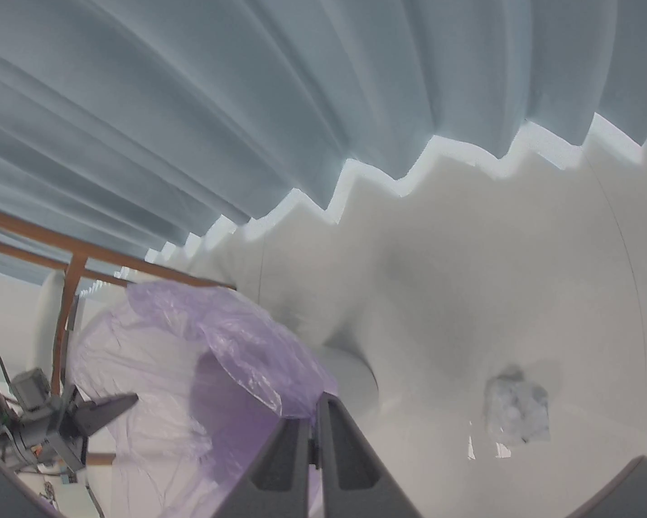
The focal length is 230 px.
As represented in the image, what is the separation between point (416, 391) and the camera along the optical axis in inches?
13.36

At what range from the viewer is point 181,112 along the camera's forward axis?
350 millimetres

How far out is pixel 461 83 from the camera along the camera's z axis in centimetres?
29.9

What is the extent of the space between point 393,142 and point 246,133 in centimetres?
25.0

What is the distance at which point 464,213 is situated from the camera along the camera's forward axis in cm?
40.7

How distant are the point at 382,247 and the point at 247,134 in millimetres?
321

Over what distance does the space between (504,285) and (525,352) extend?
116mm

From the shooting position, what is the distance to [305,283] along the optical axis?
1.714 feet

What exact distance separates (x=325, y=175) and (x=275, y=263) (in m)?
0.25

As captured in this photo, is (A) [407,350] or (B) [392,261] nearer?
(A) [407,350]

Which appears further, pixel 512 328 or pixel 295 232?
pixel 295 232

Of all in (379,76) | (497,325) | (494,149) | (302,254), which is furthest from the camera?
(302,254)

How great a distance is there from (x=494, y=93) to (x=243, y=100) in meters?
0.38

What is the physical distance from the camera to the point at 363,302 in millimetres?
443

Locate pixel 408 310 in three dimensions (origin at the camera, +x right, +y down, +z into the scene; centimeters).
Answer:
(15.2, 9.0, 39.7)

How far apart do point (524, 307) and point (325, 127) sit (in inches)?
19.69

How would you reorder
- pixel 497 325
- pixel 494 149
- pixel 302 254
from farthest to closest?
pixel 302 254, pixel 494 149, pixel 497 325

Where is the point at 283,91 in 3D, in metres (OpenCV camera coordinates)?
(-0.067, -0.287, 0.353)

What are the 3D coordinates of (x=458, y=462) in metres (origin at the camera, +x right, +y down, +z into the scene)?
(0.221, 0.321, 0.260)

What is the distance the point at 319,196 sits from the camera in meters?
0.50

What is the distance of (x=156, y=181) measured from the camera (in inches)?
20.52

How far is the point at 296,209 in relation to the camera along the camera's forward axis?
618 mm
